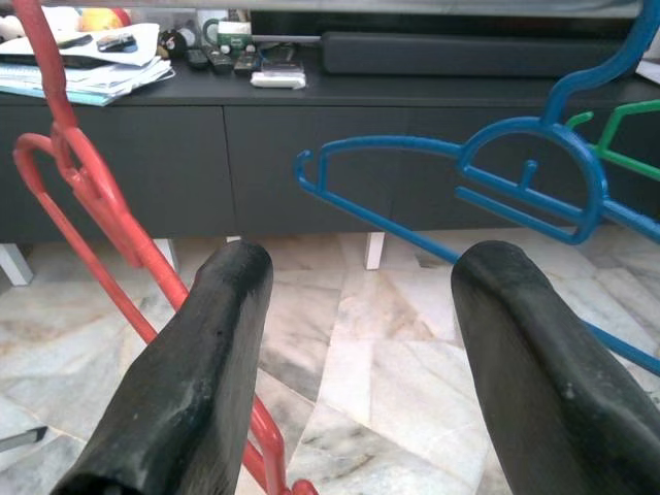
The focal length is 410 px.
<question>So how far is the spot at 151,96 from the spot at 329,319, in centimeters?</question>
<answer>62.4</answer>
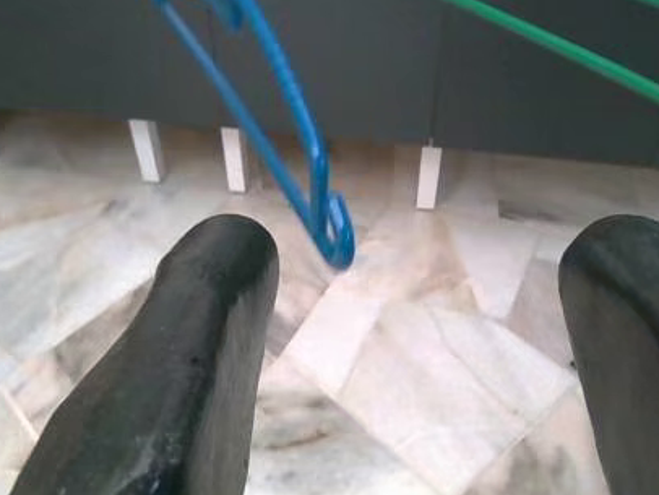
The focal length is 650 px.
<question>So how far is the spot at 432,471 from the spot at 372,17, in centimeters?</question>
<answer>63.6</answer>
